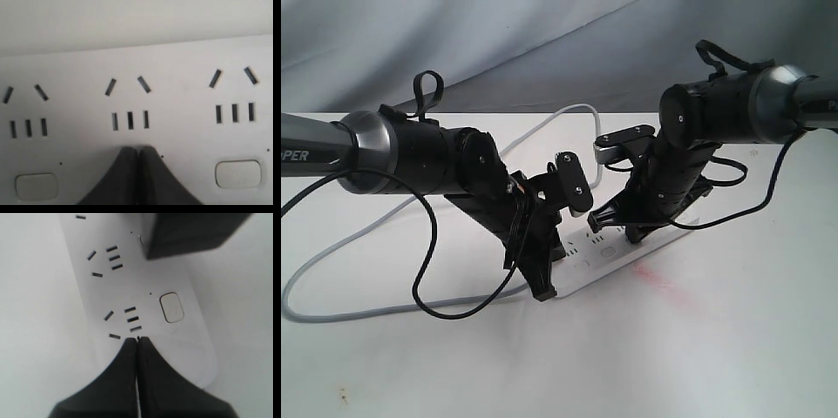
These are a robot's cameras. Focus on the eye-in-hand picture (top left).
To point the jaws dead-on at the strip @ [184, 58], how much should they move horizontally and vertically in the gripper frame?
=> right: 18 mm, up: 48 mm
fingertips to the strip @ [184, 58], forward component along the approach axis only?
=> 13 mm
